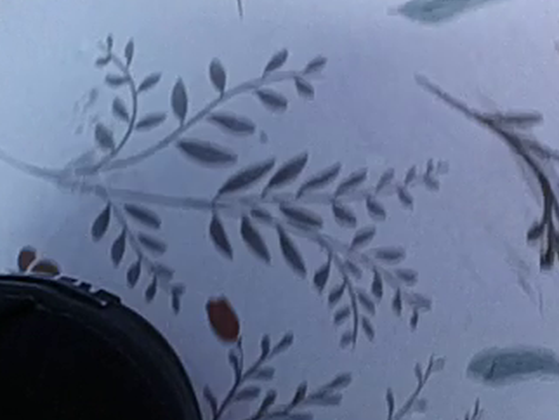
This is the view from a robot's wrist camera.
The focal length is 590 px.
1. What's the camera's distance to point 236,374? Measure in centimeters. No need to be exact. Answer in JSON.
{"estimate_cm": 12}
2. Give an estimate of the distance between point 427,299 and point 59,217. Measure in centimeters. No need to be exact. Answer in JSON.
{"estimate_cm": 8}
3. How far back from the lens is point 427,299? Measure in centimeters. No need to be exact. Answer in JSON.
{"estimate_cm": 11}
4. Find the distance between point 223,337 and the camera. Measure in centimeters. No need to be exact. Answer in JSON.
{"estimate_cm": 12}
